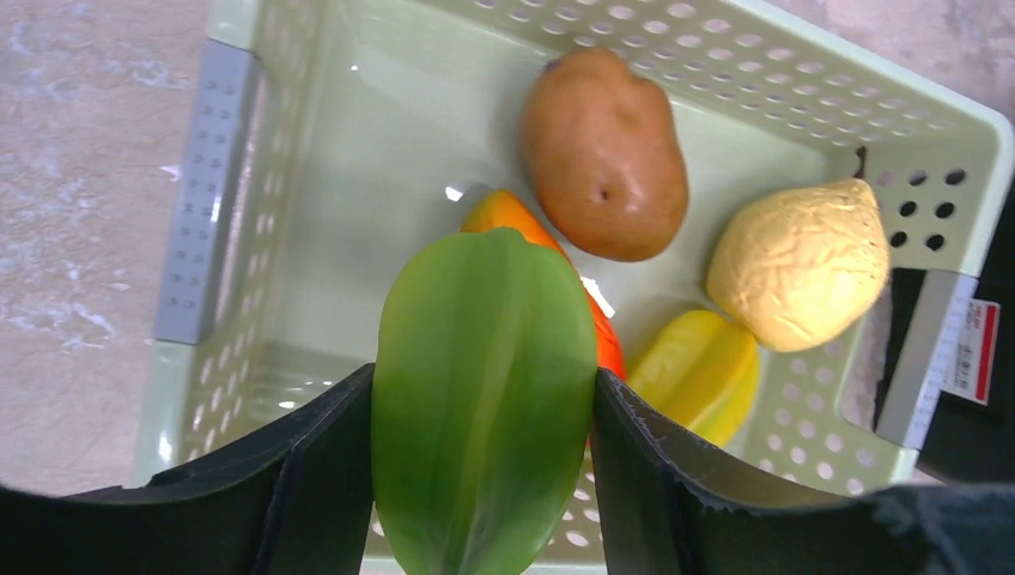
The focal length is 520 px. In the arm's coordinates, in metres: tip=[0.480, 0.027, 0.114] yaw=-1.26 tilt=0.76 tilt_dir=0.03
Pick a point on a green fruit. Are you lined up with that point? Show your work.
Green fruit: pixel (479, 383)
Going straight down, the gripper lands at: (488, 375)
Error right in the image ≈ -0.010 m
Error up in the image ≈ 0.009 m
Image right, in the arm's axes = (cos(yaw), sin(yaw)) = (cos(-1.26), sin(-1.26)) = (0.306, -0.952)
Image up, in the arm's axes = (-sin(yaw), cos(yaw)) = (0.952, 0.306)
Move = error right × image right + error up × image up = -0.010 × (0.306, -0.952) + 0.009 × (0.952, 0.306) = (0.006, 0.012) m
Target = tip + move = (0.480, 0.027) + (0.006, 0.012) = (0.486, 0.039) m
Distance to move = √(0.006² + 0.012²) = 0.013 m
Lined up (within 0.02 m)? 0.013 < 0.02, so yes
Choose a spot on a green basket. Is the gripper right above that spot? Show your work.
Green basket: pixel (199, 240)
Going straight down, the gripper lands at: (488, 375)
Error right in the image ≈ -0.076 m
Error up in the image ≈ 0.038 m
Image right, in the arm's axes = (cos(yaw), sin(yaw)) = (cos(-1.26), sin(-1.26)) = (0.306, -0.952)
Image up, in the arm's axes = (-sin(yaw), cos(yaw)) = (0.952, 0.306)
Move = error right × image right + error up × image up = -0.076 × (0.306, -0.952) + 0.038 × (0.952, 0.306) = (0.013, 0.084) m
Target = tip + move = (0.480, 0.027) + (0.013, 0.084) = (0.493, 0.111) m
Distance to move = √(0.013² + 0.084²) = 0.085 m
Lined up (within 0.02 m)? 0.085 ≥ 0.02, so no
